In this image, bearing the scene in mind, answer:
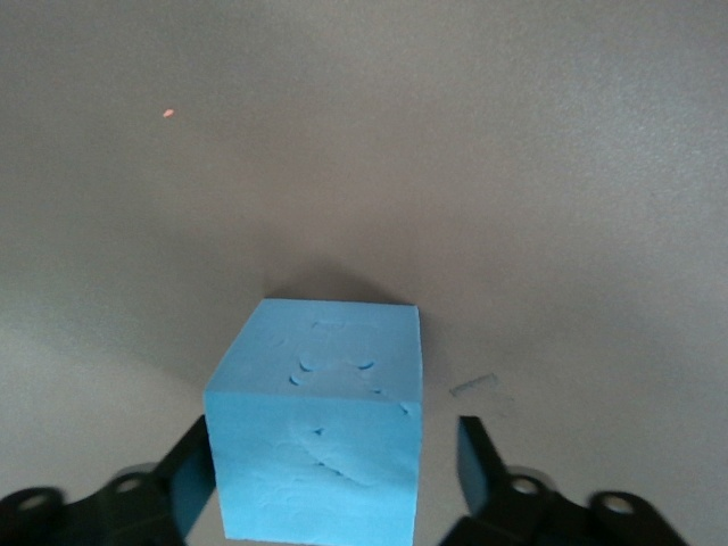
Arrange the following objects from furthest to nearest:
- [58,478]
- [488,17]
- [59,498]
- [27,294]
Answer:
1. [58,478]
2. [27,294]
3. [488,17]
4. [59,498]

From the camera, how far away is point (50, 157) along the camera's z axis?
15.7cm

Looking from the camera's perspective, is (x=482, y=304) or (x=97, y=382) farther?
(x=97, y=382)

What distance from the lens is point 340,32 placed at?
136mm

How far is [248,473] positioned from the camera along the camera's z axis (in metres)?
0.128

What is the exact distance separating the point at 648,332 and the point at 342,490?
0.417ft

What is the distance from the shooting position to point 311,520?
0.134 metres

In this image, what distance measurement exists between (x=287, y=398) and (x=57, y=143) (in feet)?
0.411

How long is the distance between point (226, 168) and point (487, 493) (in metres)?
0.131

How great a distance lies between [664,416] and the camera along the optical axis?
180mm

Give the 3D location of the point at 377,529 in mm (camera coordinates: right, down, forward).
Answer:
(3, 77, 134)

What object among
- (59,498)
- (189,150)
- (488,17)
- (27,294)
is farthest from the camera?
(27,294)

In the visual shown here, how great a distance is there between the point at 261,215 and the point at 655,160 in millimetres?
135

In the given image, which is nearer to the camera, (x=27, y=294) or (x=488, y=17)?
(x=488, y=17)

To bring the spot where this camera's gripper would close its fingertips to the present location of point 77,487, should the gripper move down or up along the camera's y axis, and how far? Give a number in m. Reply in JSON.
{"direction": "down", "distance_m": 0.044}

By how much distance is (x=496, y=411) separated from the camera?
0.185m

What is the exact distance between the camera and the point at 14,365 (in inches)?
7.68

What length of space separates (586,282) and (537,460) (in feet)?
0.278

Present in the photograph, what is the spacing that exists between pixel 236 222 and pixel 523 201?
10.3 cm

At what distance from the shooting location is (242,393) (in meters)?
0.118

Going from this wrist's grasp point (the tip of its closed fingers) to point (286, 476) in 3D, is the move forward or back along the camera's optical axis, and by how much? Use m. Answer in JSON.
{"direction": "back", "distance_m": 0.036}

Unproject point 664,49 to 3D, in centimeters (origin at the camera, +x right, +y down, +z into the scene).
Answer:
(8.9, -6.8, 13.1)

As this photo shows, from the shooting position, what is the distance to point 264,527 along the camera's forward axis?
0.137 m

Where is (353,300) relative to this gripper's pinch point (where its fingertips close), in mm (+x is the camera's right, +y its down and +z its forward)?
(5, -53, 6)

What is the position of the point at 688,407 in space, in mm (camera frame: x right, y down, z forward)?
(130, 53, 177)

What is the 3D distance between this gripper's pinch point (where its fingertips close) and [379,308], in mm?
53

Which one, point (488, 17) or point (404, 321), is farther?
point (404, 321)
